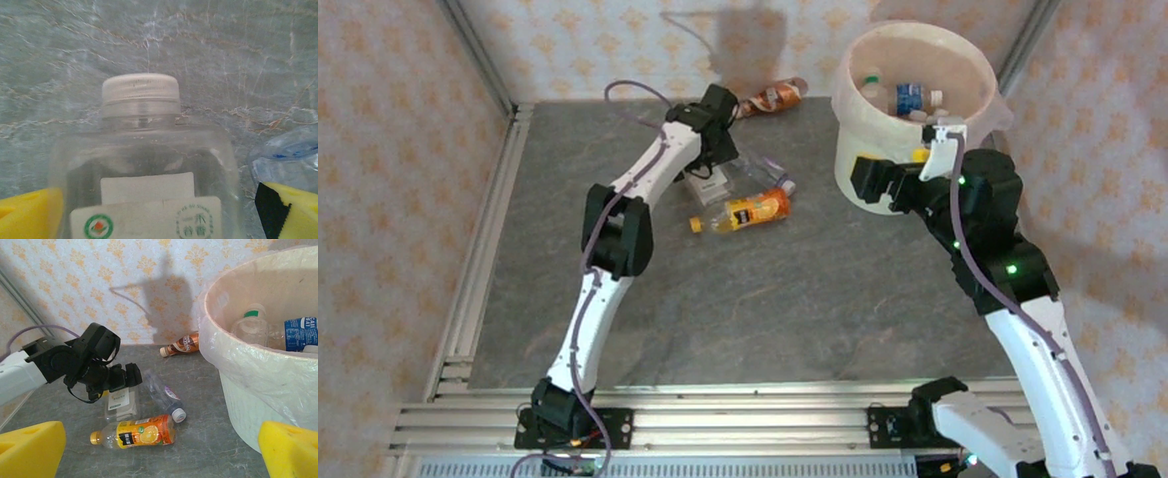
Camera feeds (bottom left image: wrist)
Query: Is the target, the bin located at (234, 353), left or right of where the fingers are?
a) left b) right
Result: b
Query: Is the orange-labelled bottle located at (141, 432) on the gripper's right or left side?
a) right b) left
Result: b
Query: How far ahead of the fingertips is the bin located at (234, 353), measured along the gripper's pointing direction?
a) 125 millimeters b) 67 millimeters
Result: a
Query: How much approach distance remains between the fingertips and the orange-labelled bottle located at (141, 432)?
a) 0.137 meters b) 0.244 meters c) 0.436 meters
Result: b
